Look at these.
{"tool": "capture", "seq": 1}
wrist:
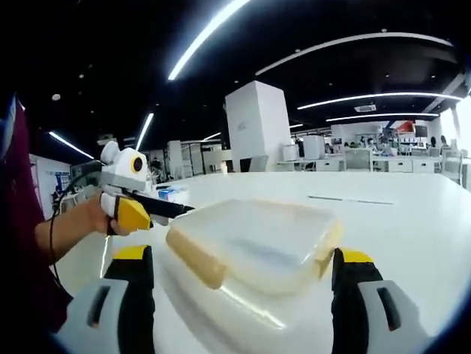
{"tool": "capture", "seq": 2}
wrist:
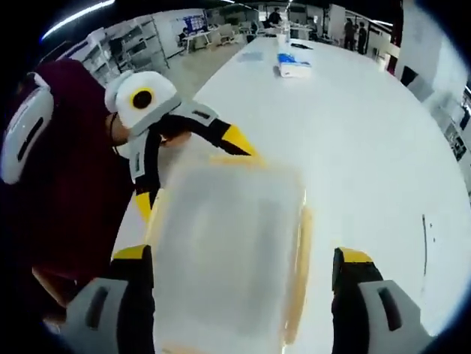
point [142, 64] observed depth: 121.0 inches
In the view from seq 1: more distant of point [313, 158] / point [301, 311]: point [313, 158]
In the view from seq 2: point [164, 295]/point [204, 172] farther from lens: point [204, 172]
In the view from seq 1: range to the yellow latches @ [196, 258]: 4.8 inches
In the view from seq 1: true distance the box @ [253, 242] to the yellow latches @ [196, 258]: 2.1 inches
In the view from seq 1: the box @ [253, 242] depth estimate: 5.0 inches
